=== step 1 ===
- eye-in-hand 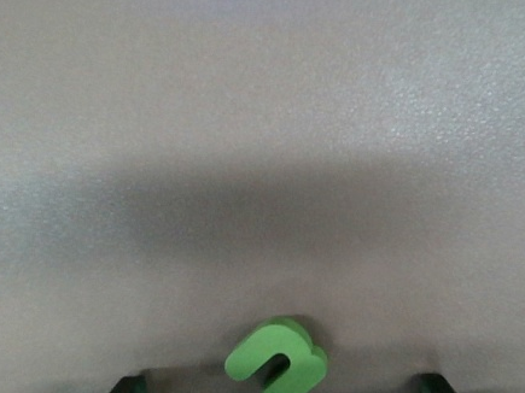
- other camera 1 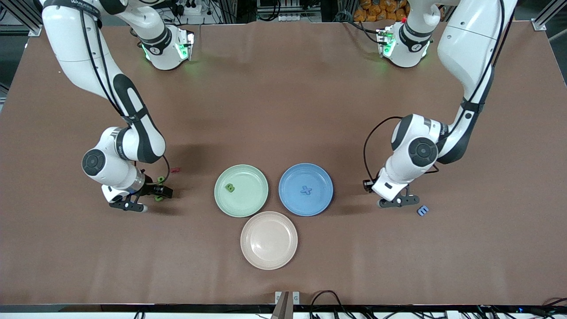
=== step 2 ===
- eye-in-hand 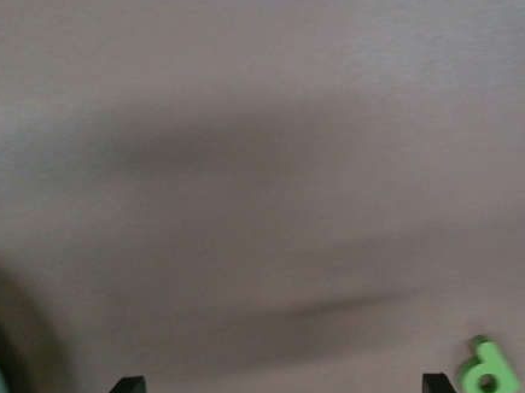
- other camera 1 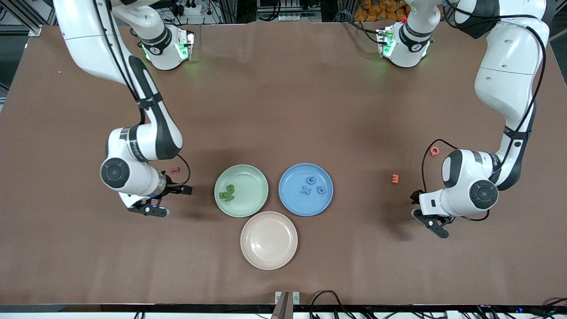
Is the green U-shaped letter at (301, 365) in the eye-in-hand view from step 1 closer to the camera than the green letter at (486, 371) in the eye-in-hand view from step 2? Yes.
